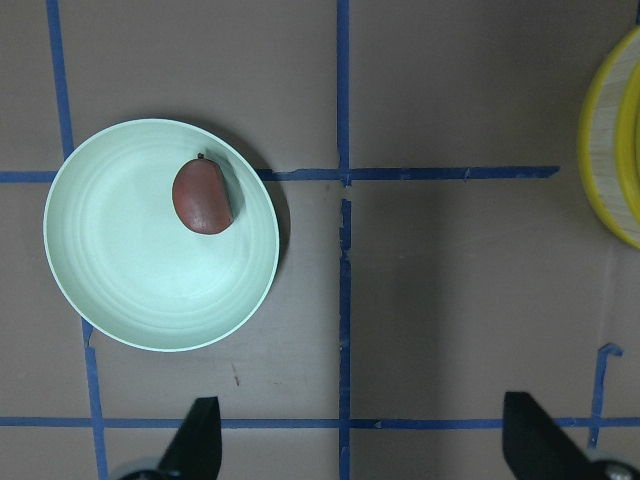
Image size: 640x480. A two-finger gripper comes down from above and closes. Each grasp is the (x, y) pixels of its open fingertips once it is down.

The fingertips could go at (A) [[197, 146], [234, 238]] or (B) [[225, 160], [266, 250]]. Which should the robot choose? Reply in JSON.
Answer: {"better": "A", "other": "finger_hits_object"}

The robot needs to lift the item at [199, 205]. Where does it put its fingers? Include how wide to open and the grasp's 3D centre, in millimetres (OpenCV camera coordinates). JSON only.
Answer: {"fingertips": [[169, 203], [242, 188]], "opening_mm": 64, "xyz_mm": [-99, -39, 394]}

